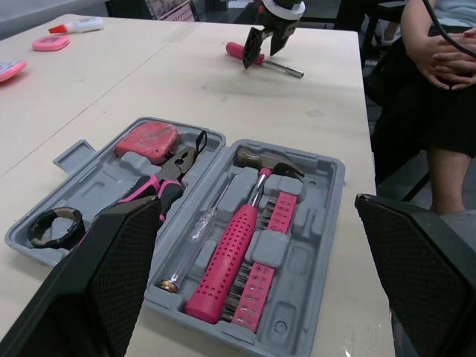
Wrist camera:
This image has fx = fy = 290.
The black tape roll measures 4.5 cm across.
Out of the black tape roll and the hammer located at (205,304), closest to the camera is the hammer.
